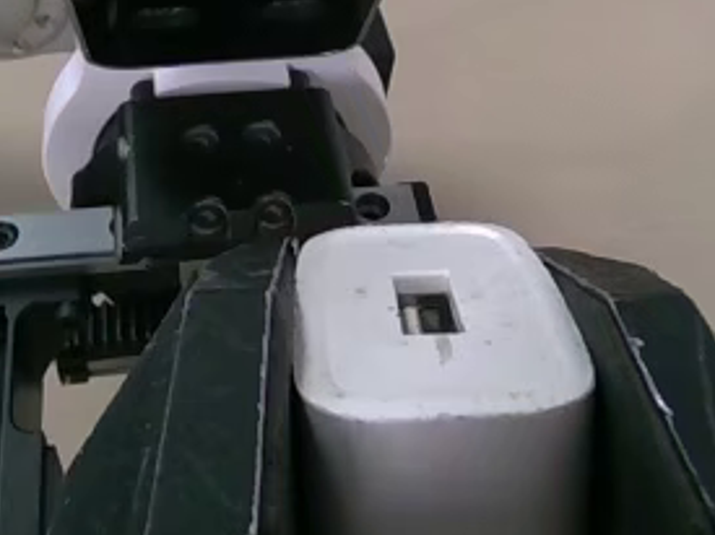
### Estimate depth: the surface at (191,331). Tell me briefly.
Somewhere near 0.075 m.

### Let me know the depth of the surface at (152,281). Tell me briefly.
Roughly 0.162 m.

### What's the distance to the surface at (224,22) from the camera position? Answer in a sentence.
It's 0.145 m away.

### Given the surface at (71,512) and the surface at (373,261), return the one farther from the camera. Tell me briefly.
Probably the surface at (373,261).

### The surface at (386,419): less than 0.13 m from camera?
yes

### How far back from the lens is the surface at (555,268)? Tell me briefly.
0.087 m or so.

